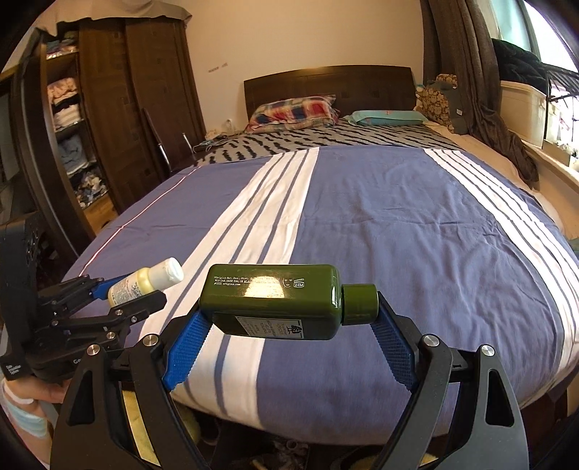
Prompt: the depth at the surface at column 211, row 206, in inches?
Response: Depth: 22.9 inches.

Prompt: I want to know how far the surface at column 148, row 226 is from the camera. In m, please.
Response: Estimated at 0.555 metres.

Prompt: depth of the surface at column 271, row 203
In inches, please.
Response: Maybe 20.5 inches.

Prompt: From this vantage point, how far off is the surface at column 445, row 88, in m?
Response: I'd estimate 0.989 metres.

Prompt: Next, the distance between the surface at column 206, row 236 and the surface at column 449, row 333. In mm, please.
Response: roughly 457 millimetres

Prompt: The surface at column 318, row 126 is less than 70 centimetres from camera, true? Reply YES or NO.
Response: NO

